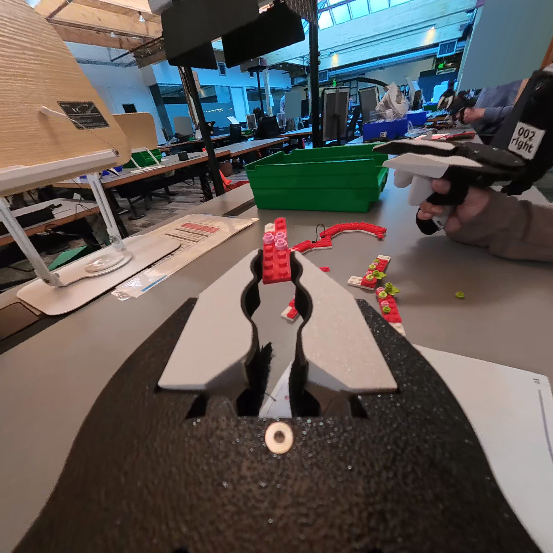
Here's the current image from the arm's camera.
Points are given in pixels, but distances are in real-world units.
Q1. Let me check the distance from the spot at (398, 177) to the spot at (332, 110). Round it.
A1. 1.72 meters or so.

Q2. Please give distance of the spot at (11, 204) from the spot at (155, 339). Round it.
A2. About 3.89 meters, straight-line.

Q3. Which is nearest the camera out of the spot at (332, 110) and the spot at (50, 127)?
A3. It's the spot at (50, 127).

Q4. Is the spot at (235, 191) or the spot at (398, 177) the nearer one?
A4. The spot at (398, 177) is closer to the camera.

